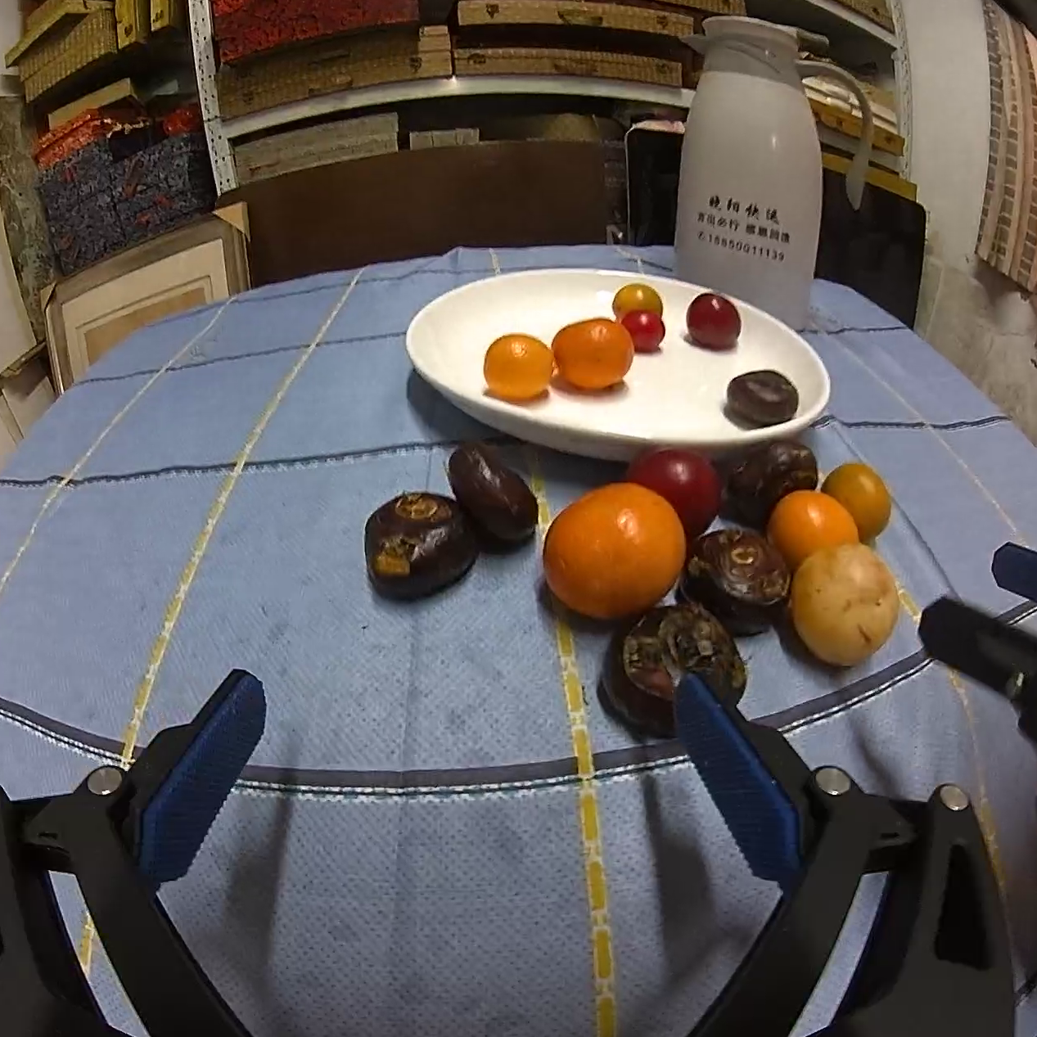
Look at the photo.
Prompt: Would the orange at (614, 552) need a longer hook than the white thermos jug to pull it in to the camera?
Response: no

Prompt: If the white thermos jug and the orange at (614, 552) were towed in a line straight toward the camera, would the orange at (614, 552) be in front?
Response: yes

